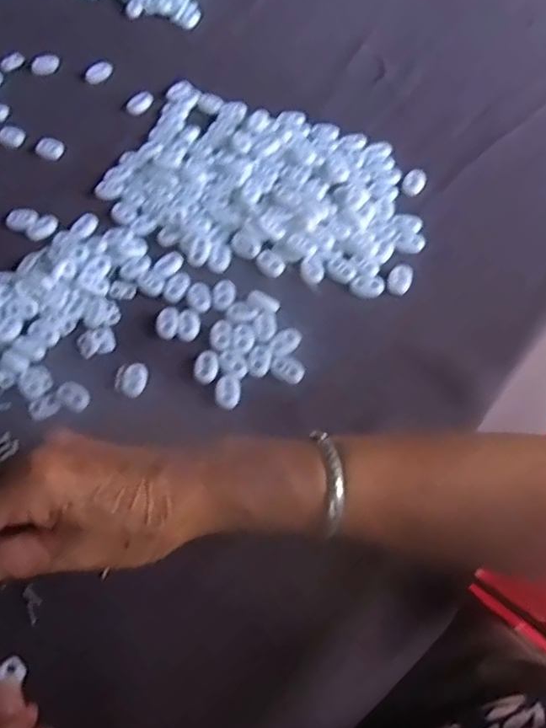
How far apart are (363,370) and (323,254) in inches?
3.73

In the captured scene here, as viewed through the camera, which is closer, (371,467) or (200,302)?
(371,467)

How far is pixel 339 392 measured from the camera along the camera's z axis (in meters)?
0.415

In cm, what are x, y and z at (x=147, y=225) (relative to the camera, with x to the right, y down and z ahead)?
(-9.6, -10.5, 49.1)

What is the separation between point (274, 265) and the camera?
465 millimetres

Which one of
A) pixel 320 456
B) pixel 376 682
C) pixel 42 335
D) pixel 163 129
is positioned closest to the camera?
pixel 320 456

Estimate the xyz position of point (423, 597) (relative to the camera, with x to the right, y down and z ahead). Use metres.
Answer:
(0.098, 0.153, 0.408)

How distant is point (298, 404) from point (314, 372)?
1.05 inches

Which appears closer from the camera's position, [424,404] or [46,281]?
[424,404]

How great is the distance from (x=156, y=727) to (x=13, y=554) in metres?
0.133

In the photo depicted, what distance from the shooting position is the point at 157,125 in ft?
1.825

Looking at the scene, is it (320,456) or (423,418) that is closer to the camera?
(320,456)

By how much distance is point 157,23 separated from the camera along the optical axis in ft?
2.172

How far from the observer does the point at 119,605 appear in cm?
37.2

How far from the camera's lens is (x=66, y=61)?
0.626 metres

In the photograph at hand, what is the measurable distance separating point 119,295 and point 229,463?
0.204m

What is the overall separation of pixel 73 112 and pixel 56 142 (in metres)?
0.046

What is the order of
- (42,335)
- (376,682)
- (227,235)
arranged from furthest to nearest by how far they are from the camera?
(227,235), (42,335), (376,682)

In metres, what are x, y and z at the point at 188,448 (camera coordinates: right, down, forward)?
(-0.040, 0.041, 0.301)

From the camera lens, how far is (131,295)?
458 millimetres

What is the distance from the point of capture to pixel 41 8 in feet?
2.194

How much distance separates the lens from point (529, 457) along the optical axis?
1.015 feet

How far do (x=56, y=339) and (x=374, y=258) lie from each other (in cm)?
23.2
